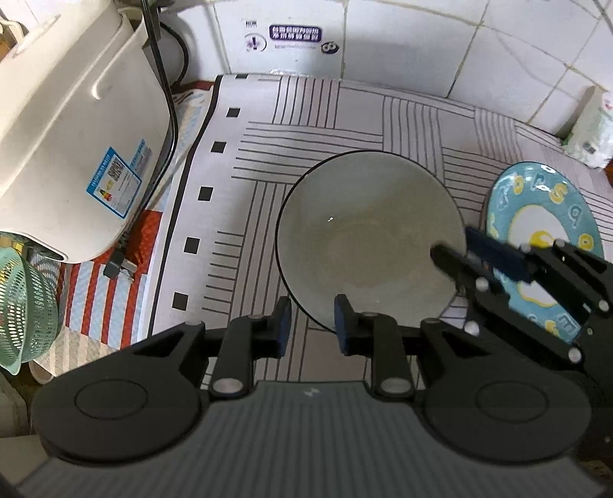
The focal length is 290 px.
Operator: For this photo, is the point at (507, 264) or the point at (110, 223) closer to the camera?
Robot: The point at (507, 264).
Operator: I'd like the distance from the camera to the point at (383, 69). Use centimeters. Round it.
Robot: 31 cm.
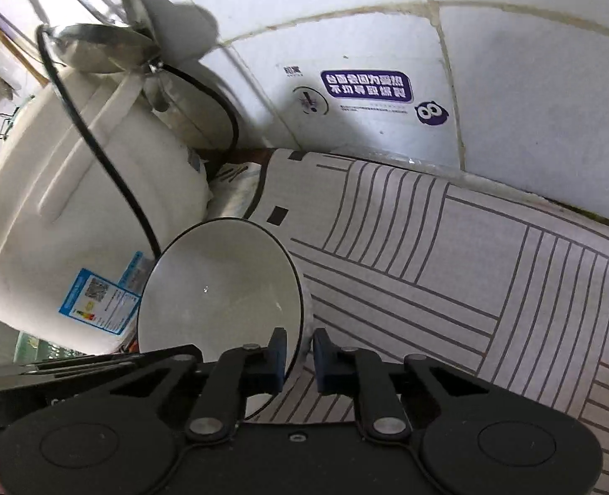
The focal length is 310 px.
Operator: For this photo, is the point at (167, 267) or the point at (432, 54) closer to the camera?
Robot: The point at (432, 54).
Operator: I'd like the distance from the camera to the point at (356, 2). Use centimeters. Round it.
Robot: 13 cm.
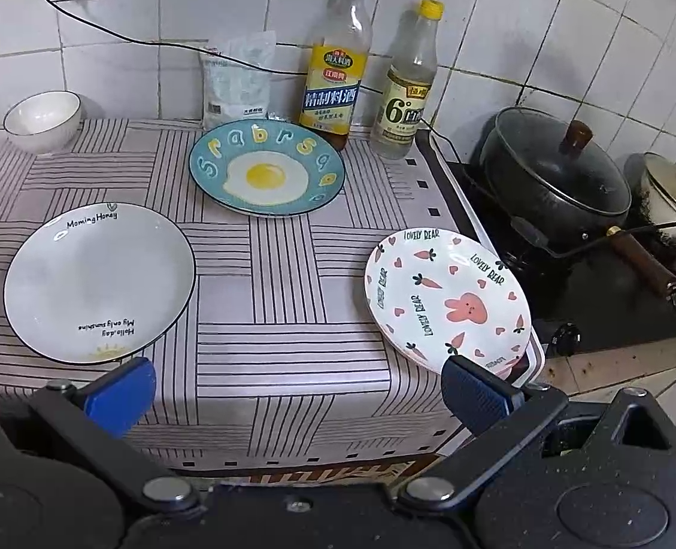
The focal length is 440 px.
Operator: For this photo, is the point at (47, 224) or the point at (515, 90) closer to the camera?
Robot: The point at (47, 224).
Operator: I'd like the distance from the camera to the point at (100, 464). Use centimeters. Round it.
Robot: 6 cm.
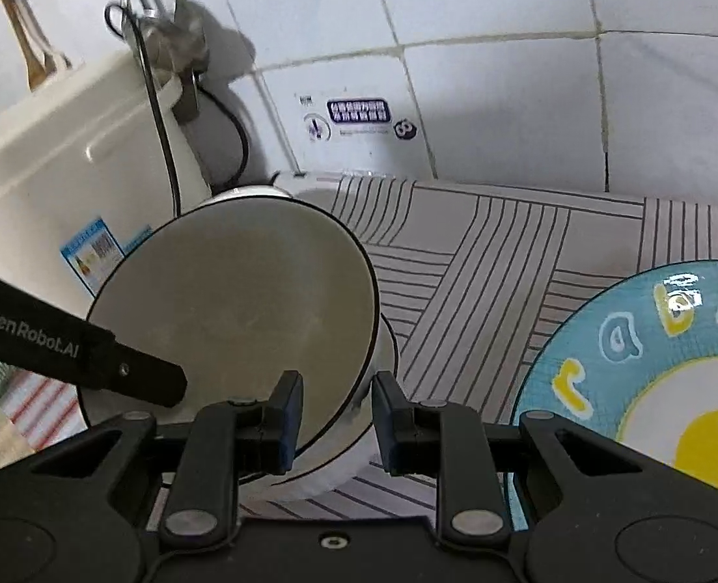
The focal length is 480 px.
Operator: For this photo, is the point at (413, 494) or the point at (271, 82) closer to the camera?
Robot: The point at (413, 494).
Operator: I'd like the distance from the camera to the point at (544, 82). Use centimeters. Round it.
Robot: 30 cm.
